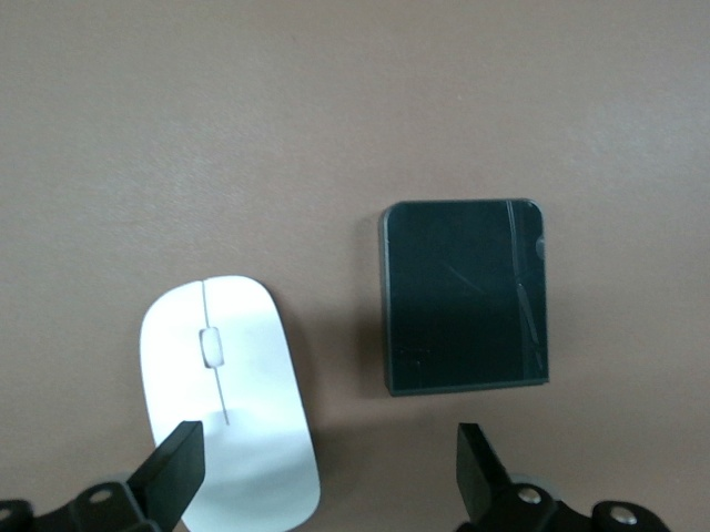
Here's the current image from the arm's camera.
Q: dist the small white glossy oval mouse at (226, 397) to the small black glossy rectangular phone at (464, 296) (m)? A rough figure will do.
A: 0.11 m.
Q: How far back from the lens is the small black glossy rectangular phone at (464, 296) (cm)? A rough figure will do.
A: 19 cm.
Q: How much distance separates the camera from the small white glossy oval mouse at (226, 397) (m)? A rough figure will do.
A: 0.17 m.
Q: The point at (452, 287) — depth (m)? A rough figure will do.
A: 0.19 m.
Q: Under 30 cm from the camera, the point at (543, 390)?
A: Yes.
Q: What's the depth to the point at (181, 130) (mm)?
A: 183 mm.
